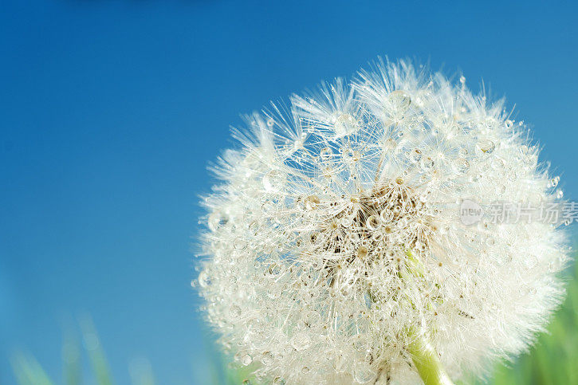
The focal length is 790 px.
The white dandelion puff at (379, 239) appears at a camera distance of 8.8cm.
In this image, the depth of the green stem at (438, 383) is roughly 9.0cm.
